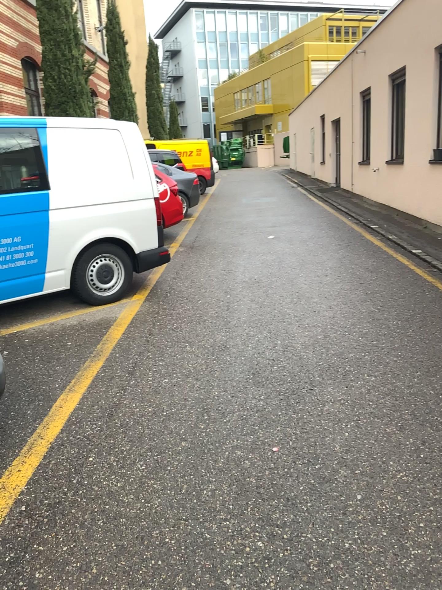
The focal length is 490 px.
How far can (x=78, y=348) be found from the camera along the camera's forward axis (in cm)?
403

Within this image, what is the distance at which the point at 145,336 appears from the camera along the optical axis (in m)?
4.24

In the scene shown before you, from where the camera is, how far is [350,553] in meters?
1.90

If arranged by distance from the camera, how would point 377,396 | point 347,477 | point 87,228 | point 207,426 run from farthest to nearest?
point 87,228 > point 377,396 > point 207,426 > point 347,477

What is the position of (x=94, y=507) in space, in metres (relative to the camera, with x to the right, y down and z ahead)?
(-0.56, 0.98, 2.19)

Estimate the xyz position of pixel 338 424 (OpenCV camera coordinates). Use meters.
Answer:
(0.67, 0.77, 2.79)

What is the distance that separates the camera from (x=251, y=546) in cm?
195

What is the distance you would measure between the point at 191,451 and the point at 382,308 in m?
2.81

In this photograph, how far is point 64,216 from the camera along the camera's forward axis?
4.72 meters

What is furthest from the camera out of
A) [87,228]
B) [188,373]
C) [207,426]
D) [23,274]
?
[87,228]

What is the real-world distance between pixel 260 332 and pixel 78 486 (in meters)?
2.23

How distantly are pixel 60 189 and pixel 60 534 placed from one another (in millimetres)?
3397

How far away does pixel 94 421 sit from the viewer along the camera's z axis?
2893 mm

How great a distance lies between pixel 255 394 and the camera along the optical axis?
317 cm

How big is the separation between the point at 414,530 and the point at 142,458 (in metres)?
1.31

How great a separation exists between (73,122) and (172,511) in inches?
156

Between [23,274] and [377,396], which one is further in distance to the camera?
[23,274]

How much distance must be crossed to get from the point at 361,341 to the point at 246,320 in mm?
1074

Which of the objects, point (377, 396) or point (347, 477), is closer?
point (347, 477)

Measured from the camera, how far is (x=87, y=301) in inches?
196

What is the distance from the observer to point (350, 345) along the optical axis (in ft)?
12.7

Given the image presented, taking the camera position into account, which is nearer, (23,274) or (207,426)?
(207,426)

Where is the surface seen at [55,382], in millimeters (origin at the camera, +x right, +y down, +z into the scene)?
(-1154, 658, 3430)
